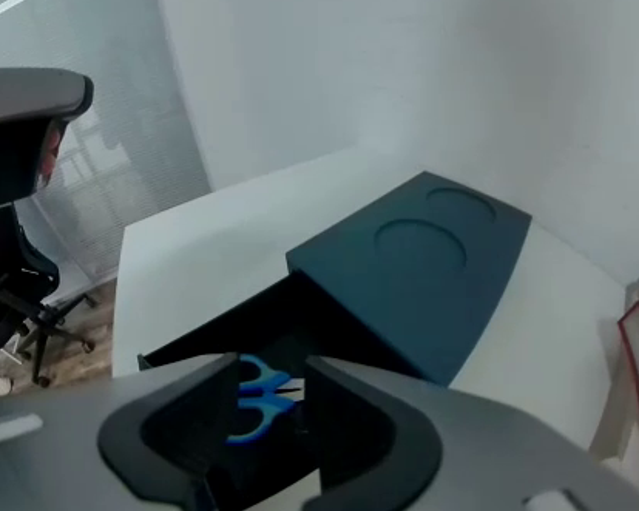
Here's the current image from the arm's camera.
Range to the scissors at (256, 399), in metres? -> roughly 0.156 metres
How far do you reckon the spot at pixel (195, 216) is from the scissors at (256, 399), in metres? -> roughly 0.341 metres
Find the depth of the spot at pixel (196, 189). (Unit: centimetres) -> roughly 128.9 centimetres
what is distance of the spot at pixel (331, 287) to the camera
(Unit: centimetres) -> roughly 17.4 centimetres
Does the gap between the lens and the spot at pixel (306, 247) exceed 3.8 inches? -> yes
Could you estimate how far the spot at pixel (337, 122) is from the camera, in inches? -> roughly 24.4 inches
